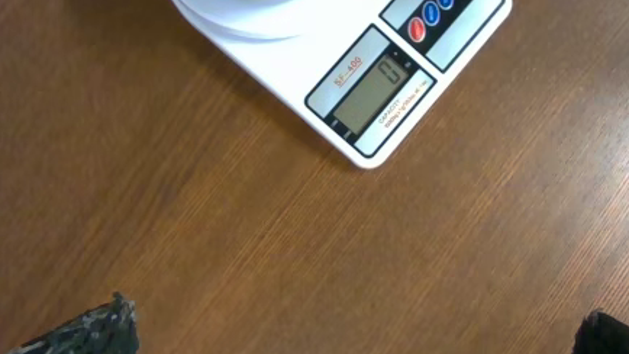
Quick sanity check: is the display closer than 140 millimetres to the end effector tips? No.
Operator question: how far should I jog the arm left/right and up/down to center on the scale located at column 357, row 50? Left: 4 millimetres and up: 9 millimetres.
Along the approach direction, how far must the gripper still advance to reach the scale? 227 millimetres.
